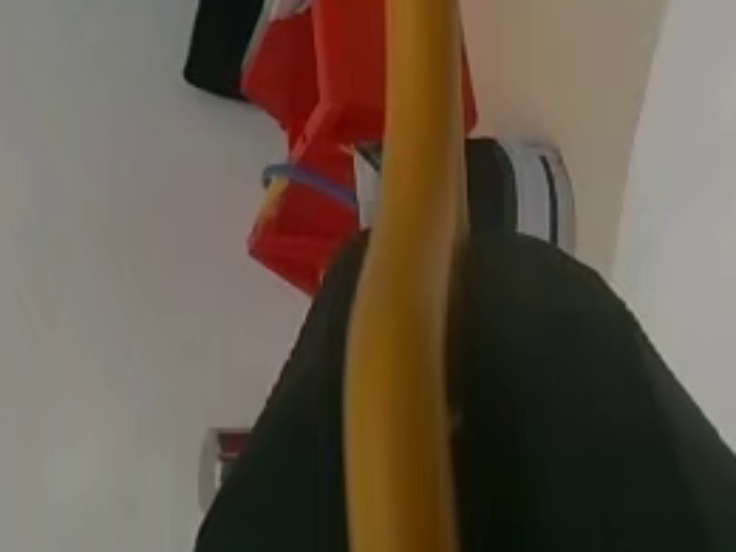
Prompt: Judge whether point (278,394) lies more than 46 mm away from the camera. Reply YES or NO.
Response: YES.

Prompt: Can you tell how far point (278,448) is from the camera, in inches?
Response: About 2.6 in.

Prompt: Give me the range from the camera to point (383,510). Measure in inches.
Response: About 2.4 in.

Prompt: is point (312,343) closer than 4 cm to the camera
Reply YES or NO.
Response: NO.

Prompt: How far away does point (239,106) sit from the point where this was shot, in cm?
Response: About 74.9 cm.

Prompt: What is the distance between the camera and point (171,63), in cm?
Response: About 74.6 cm.

